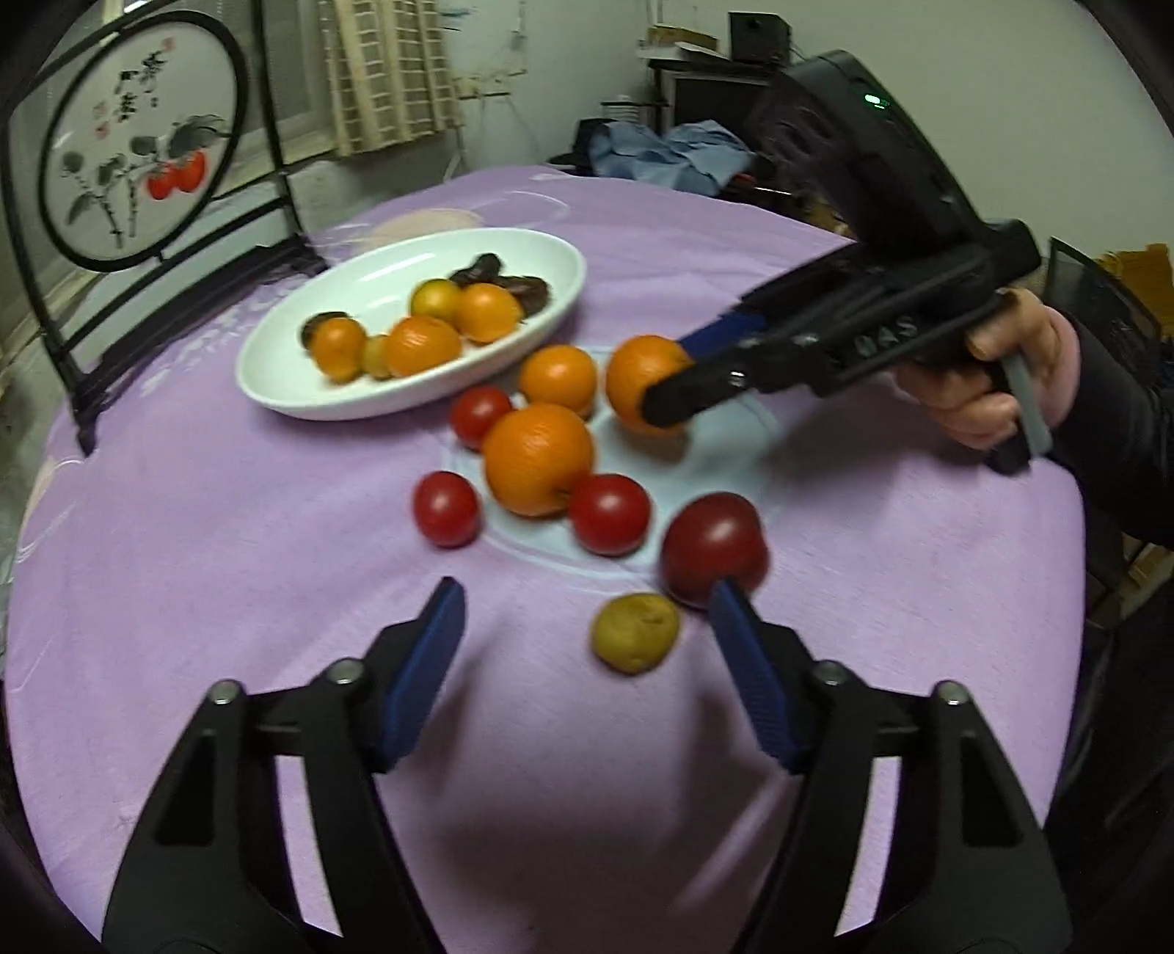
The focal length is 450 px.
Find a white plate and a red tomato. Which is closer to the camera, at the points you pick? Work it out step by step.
White plate: pixel (373, 286), depth ≈ 34.1 cm
Red tomato: pixel (609, 508), depth ≈ 15.5 cm
Comparison: 15.5 < 34.1
Closer: red tomato
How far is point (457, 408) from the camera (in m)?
0.203
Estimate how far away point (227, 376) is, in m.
0.279
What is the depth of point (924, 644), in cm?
12.7
